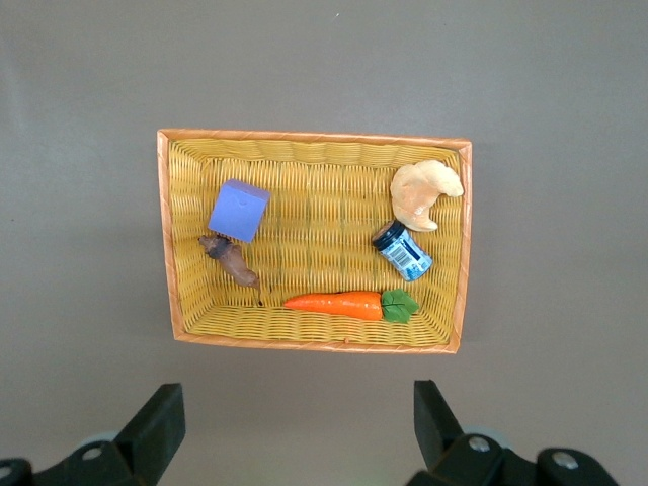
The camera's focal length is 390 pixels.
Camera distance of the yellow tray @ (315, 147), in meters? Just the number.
0.498

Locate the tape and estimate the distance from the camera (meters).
Tape not found

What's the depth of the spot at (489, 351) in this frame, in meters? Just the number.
0.593

